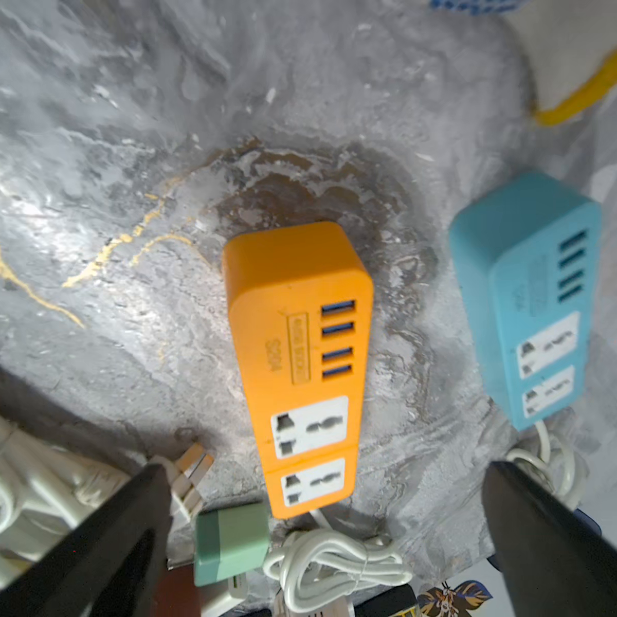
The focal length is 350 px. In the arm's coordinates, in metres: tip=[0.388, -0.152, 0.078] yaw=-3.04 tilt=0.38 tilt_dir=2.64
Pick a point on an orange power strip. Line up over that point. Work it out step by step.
Orange power strip: pixel (299, 363)
Where the gripper would land: (296, 367)
Gap right in the image ≈ 0.001 m
Gap up in the image ≈ 0.001 m
Image right, in the arm's axes = (cos(yaw), sin(yaw)) = (cos(-3.04), sin(-3.04)) = (-0.995, -0.101)
Image up, in the arm's axes = (-sin(yaw), cos(yaw)) = (0.101, -0.995)
Move = gap right · image right + gap up · image up = 0.001 · (-0.995, -0.101) + 0.001 · (0.101, -0.995) = (-0.001, -0.001) m
New position = tip + move = (0.388, -0.152) + (-0.001, -0.001) = (0.387, -0.153) m
Length of the move = √((-0.001)² + (-0.001)²) = 0.001 m
Lined up already (within 0.02 m)? 0.001 < 0.02, so yes
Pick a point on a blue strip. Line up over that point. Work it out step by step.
Blue strip: pixel (534, 299)
Where the gripper would land: (296, 367)
Gap right in the image ≈ 0.106 m
Gap up in the image ≈ 0.002 m
Image right, in the arm's axes = (cos(yaw), sin(yaw)) = (cos(-3.04), sin(-3.04)) = (-0.995, -0.101)
Image up, in the arm's axes = (-sin(yaw), cos(yaw)) = (0.101, -0.995)
Move = gap right · image right + gap up · image up = 0.106 · (-0.995, -0.101) + 0.002 · (0.101, -0.995) = (-0.105, -0.013) m
New position = tip + move = (0.388, -0.152) + (-0.105, -0.013) = (0.283, -0.165) m
Length of the move = √((-0.105)² + (-0.013)²) = 0.106 m
Lined up already (within 0.02 m)? 0.106 ≥ 0.02, so no
